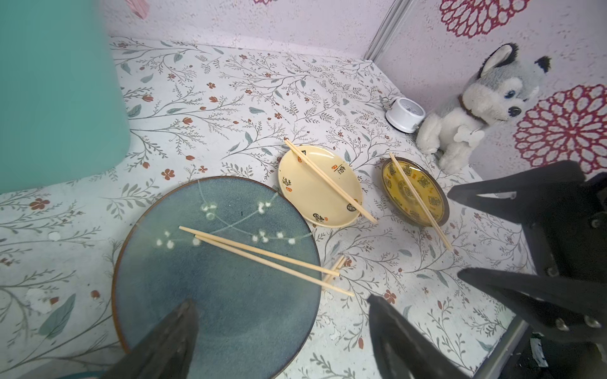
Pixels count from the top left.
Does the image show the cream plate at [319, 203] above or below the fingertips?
above
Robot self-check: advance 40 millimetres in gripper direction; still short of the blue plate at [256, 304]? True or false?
true
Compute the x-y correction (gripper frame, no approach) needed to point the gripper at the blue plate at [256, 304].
35 millimetres left / 122 millimetres down
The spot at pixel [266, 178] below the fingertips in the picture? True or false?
false
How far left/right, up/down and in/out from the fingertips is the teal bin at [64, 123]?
207 millimetres left / 50 millimetres up / 137 millimetres forward
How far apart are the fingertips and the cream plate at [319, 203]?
246 millimetres
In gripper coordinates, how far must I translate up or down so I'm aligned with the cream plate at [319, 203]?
84 millimetres down
